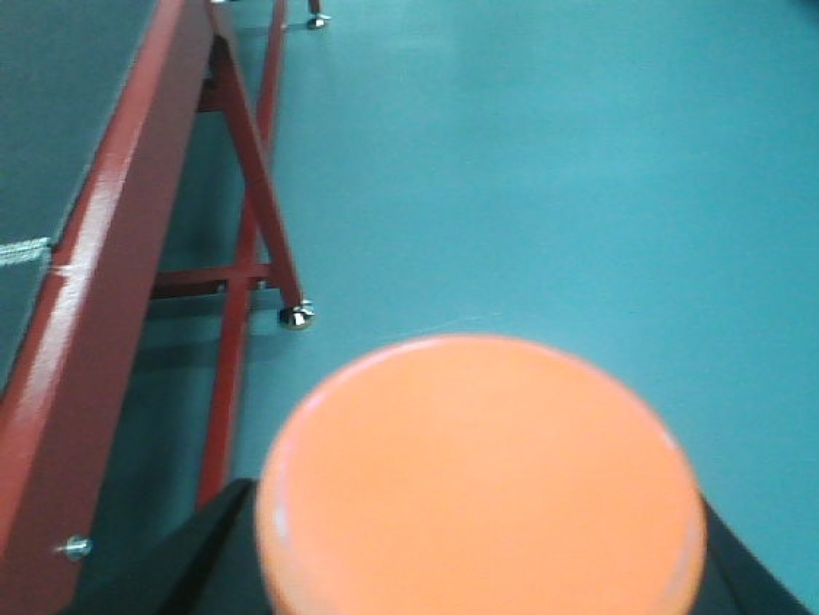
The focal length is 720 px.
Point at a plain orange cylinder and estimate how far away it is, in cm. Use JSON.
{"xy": [481, 497], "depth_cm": 8.5}
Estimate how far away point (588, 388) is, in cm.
9.8
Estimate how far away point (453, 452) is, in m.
0.090
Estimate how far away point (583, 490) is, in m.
0.086
